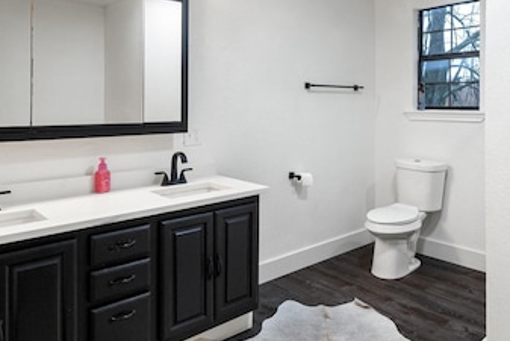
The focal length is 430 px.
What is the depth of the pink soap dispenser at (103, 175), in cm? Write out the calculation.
Endpoints: (102, 157), (102, 193)
Physical size ≈ 19.3 cm
Size in the image = 193 − 157 = 36 px
Distance from the camera = focal length × physical size / size in the image = 430 × 19.3 / 36 = 230.5 cm
